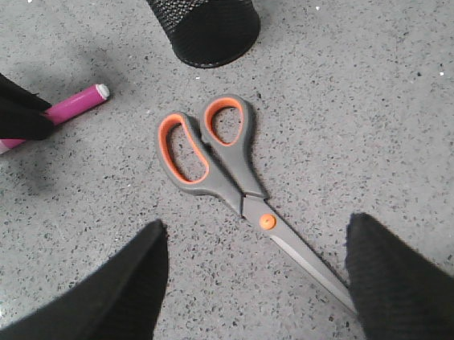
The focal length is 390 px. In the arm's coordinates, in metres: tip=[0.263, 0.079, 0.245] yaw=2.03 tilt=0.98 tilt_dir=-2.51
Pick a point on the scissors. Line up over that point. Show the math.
Scissors: pixel (229, 179)
Going straight down, the gripper lands at: (323, 321)
Error right in the picture ~ -0.051 m
Error up in the picture ~ 0.091 m
Picture right, in the arm's axes = (cos(yaw), sin(yaw)) = (cos(2.03), sin(2.03)) = (-0.443, 0.896)
Picture up, in the arm's axes = (-sin(yaw), cos(yaw)) = (-0.896, -0.443)
Move = error right * picture right + error up * picture up = -0.051 * (-0.443, 0.896) + 0.091 * (-0.896, -0.443) = (-0.059, -0.086) m
Goal = tip + move = (0.263, 0.079) + (-0.059, -0.086) = (0.204, -0.007) m
Distance to move = sqrt((-0.059)**2 + (-0.086)**2) = 0.104 m
Lined up already (within 0.02 m)? 0.104 >= 0.02, so no
